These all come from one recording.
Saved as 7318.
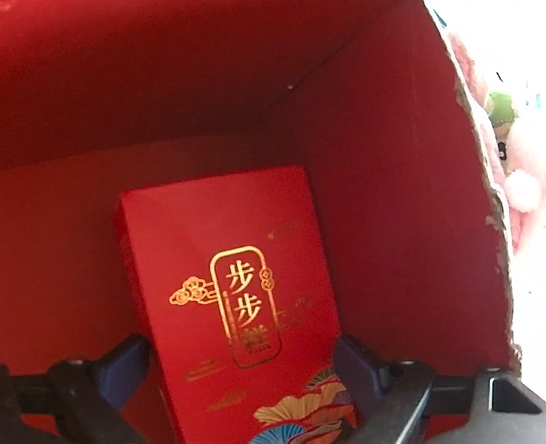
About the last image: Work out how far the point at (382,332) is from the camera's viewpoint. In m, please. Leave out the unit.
0.139
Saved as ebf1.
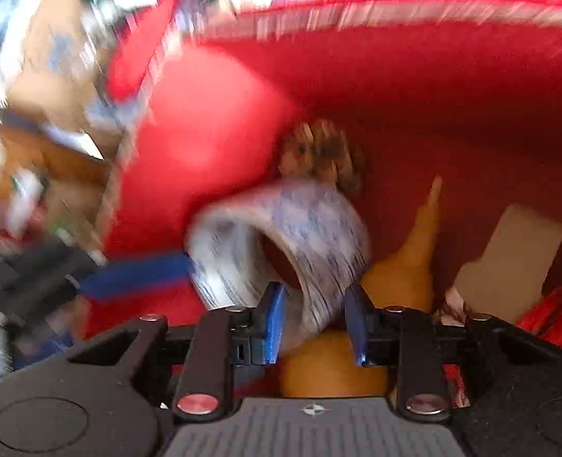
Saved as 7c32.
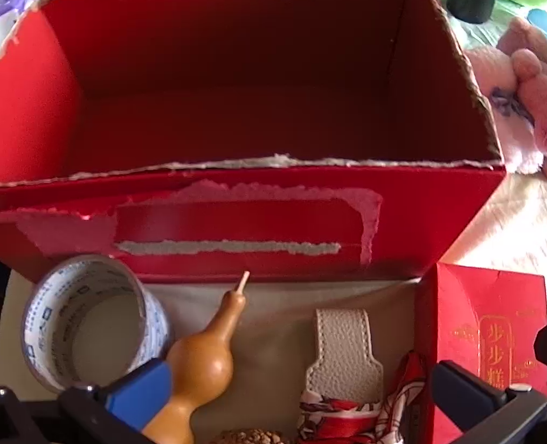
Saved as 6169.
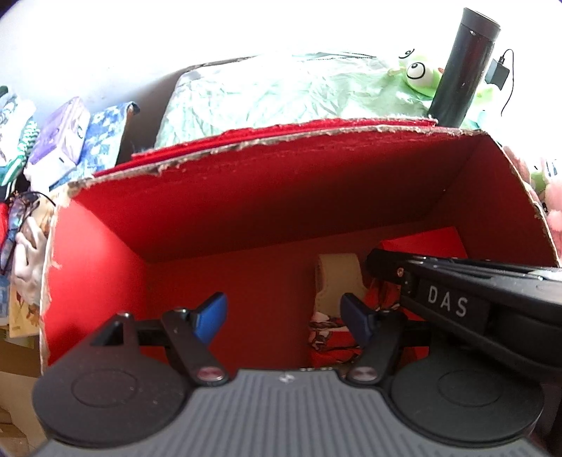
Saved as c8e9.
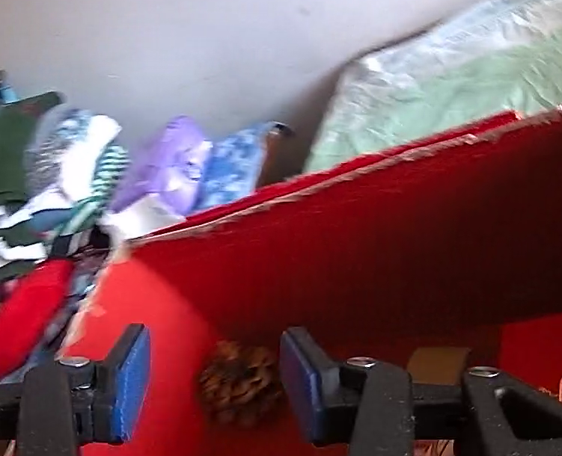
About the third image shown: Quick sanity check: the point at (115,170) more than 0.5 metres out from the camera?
nope
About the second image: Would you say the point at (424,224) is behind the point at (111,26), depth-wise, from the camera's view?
nope
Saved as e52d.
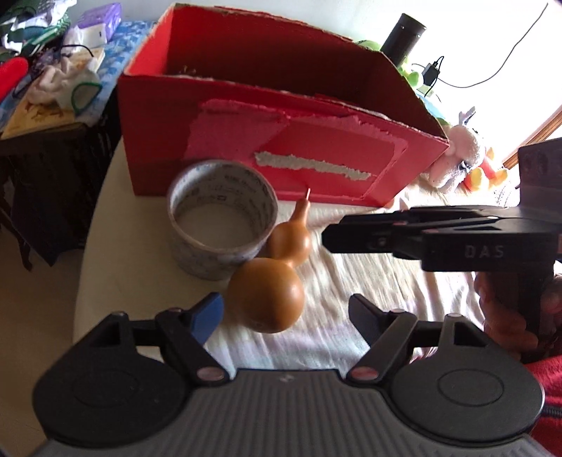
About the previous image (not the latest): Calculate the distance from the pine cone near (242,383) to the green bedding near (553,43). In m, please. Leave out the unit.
0.386
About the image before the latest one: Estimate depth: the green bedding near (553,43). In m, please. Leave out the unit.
0.439
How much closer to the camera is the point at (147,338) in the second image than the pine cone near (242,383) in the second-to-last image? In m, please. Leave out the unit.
0.257
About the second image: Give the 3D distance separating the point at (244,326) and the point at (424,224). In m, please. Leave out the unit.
0.114
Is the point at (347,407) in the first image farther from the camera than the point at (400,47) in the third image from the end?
nope
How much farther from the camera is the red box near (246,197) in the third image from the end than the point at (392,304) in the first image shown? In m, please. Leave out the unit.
0.033
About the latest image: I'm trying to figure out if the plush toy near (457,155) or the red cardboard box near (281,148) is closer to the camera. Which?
red cardboard box
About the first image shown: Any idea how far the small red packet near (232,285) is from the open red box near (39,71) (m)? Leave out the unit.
0.097
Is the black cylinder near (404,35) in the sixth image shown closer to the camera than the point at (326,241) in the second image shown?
nope
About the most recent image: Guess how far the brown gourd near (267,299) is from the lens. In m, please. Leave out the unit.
0.165
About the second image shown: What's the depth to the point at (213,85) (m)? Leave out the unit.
0.204
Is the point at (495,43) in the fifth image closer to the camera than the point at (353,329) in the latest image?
nope
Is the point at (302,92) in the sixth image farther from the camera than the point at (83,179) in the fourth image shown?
yep
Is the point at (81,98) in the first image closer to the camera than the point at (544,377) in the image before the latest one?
yep
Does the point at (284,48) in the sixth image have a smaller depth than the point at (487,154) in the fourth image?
nope
